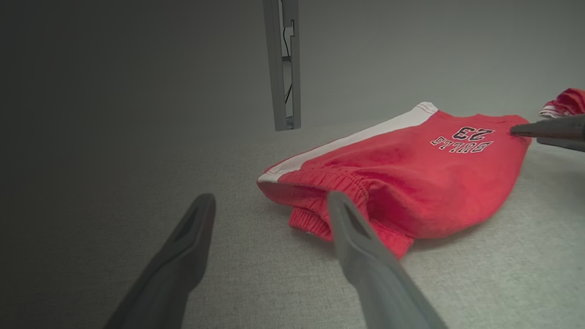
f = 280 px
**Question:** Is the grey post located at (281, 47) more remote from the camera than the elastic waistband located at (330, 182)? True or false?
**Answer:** true

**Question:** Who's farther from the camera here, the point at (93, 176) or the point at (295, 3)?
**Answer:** the point at (295, 3)

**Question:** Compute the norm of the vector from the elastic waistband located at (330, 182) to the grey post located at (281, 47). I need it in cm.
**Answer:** around 55.2 cm

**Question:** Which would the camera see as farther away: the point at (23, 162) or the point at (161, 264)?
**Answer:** the point at (23, 162)

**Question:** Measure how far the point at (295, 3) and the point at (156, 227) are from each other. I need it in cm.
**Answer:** around 56.6 cm

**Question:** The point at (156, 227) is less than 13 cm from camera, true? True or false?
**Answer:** false

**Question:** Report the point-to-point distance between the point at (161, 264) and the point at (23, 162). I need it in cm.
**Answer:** around 89.8 cm

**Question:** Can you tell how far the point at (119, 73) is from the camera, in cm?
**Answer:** around 62.3 cm

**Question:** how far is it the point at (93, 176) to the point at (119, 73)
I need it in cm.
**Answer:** around 37.3 cm

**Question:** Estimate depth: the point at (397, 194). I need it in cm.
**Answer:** around 18.9 cm

